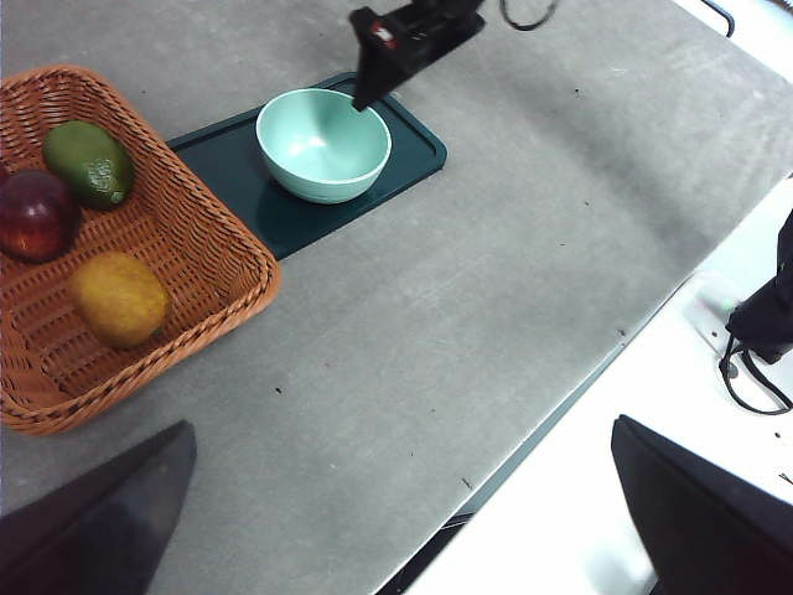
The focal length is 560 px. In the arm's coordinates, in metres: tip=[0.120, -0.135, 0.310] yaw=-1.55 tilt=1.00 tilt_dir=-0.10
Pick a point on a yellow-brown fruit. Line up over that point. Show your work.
Yellow-brown fruit: pixel (119, 299)
Going straight down, the gripper lands: below the image
Offset right in the image ≈ -0.159 m
Offset up in the image ≈ 0.179 m
Image right, in the arm's axes = (cos(yaw), sin(yaw)) = (cos(-1.55), sin(-1.55)) = (0.021, -1.000)
Image up, in the arm's axes = (-sin(yaw), cos(yaw)) = (1.000, 0.021)
Move = offset right × image right + offset up × image up = -0.159 × (0.021, -1.000) + 0.179 × (1.000, 0.021) = (0.176, 0.163) m
Goal = tip + move = (0.120, -0.135) + (0.176, 0.163) = (0.296, 0.028) m
Distance to move = √(0.176² + 0.163²) = 0.240 m
Lined up already (within 0.02 m)? 0.240 ≥ 0.02, so no
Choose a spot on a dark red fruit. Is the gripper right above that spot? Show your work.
Dark red fruit: pixel (37, 215)
Going straight down, the gripper lands: below the image
Offset right in the image ≈ -0.226 m
Offset up in the image ≈ 0.236 m
Image right, in the arm's axes = (cos(yaw), sin(yaw)) = (cos(-1.55), sin(-1.55)) = (0.021, -1.000)
Image up, in the arm's axes = (-sin(yaw), cos(yaw)) = (1.000, 0.021)
Move = offset right × image right + offset up × image up = -0.226 × (0.021, -1.000) + 0.236 × (1.000, 0.021) = (0.231, 0.231) m
Goal = tip + move = (0.120, -0.135) + (0.231, 0.231) = (0.351, 0.096) m
Distance to move = √(0.231² + 0.231²) = 0.327 m
Lined up (within 0.02 m)? 0.327 ≥ 0.02, so no
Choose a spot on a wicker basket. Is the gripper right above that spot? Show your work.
Wicker basket: pixel (200, 237)
Going straight down, the gripper lands: below the image
Offset right in the image ≈ -0.124 m
Offset up in the image ≈ 0.255 m
Image right, in the arm's axes = (cos(yaw), sin(yaw)) = (cos(-1.55), sin(-1.55)) = (0.021, -1.000)
Image up, in the arm's axes = (-sin(yaw), cos(yaw)) = (1.000, 0.021)
Move = offset right × image right + offset up × image up = -0.124 × (0.021, -1.000) + 0.255 × (1.000, 0.021) = (0.252, 0.129) m
Goal = tip + move = (0.120, -0.135) + (0.252, 0.129) = (0.372, -0.006) m
Distance to move = √(0.252² + 0.129²) = 0.283 m
Lined up (within 0.02 m)? 0.283 ≥ 0.02, so no
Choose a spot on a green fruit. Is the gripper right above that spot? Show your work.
Green fruit: pixel (91, 163)
Going straight down, the gripper lands: below the image
Offset right in the image ≈ -0.208 m
Offset up in the image ≈ 0.292 m
Image right, in the arm's axes = (cos(yaw), sin(yaw)) = (cos(-1.55), sin(-1.55)) = (0.021, -1.000)
Image up, in the arm's axes = (-sin(yaw), cos(yaw)) = (1.000, 0.021)
Move = offset right × image right + offset up × image up = -0.208 × (0.021, -1.000) + 0.292 × (1.000, 0.021) = (0.288, 0.214) m
Goal = tip + move = (0.120, -0.135) + (0.288, 0.214) = (0.408, 0.079) m
Distance to move = √(0.288² + 0.214²) = 0.359 m
Lined up (within 0.02 m)? 0.359 ≥ 0.02, so no
